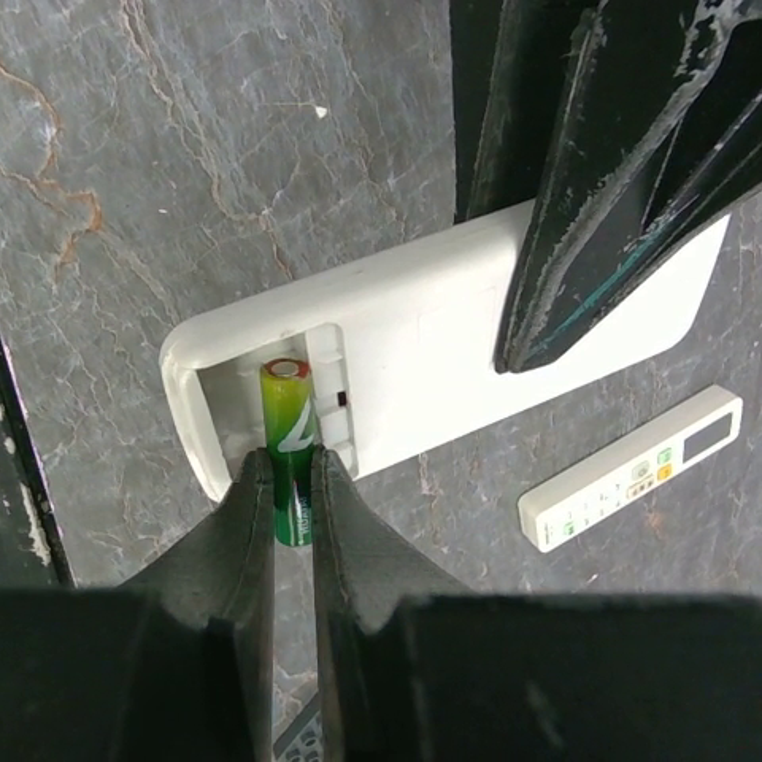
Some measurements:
How far is the green battery @ (283, 373) from the white remote control @ (583, 496)? Reply in plain English.
Answer: My estimate is 31.4 centimetres.
Which is nearer to the camera, would you say: the white remote control or the green battery? Reply in plain English.
Answer: The closer one is the green battery.
